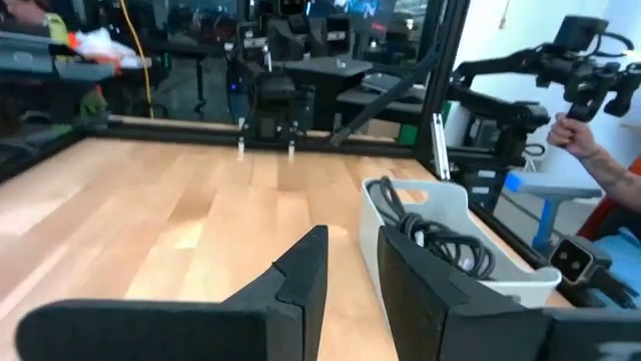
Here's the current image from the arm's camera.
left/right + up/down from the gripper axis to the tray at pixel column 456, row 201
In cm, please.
It's 16.3cm right and 11.1cm down.

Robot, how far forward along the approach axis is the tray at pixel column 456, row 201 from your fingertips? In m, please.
Roughly 0.296m.

